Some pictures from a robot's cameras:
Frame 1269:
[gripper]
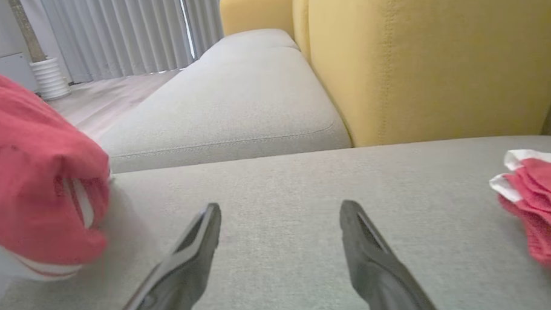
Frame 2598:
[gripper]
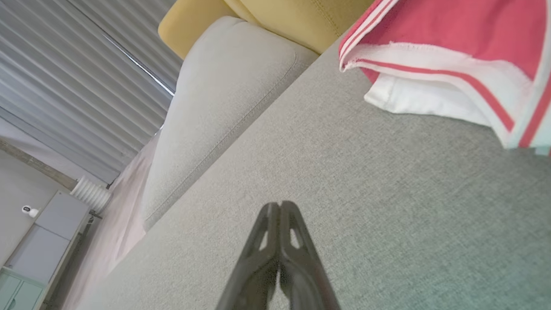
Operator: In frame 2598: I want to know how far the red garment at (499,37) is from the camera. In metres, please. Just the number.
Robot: 0.14
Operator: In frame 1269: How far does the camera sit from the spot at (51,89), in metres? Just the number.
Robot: 2.99
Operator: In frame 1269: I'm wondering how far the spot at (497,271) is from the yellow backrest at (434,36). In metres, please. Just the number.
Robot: 0.36
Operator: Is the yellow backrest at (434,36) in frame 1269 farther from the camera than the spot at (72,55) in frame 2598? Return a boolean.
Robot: False
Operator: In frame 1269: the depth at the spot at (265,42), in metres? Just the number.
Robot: 1.71
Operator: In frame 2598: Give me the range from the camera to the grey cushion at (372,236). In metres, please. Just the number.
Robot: 0.16
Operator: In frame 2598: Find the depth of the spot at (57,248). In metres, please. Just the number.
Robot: 2.40
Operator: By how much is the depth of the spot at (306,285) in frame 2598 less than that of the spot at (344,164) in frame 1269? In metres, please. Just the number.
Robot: 0.28
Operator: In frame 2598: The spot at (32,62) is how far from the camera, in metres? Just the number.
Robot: 3.23
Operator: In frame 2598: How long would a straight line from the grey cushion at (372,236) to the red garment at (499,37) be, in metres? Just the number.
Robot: 0.11
